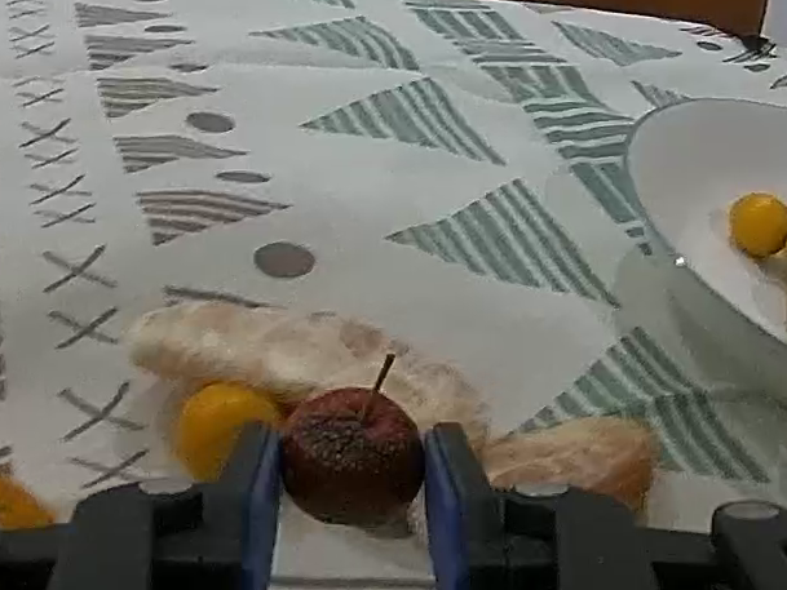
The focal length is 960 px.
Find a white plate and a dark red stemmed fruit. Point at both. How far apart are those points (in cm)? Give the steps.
White plate: pixel (692, 156), depth ≈ 35.1 cm
Dark red stemmed fruit: pixel (348, 448), depth ≈ 13.5 cm
Gap in the image plane ≈ 14.0 cm
Depth gap = 35.1 − 13.5 = 21.6 cm
Total distance = √(gap in the image plane² + depth gap²) = √(14.0² + 21.6²) = 25.7 cm
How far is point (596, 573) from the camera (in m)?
0.084
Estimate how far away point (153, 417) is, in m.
0.232
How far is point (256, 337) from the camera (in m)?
0.234
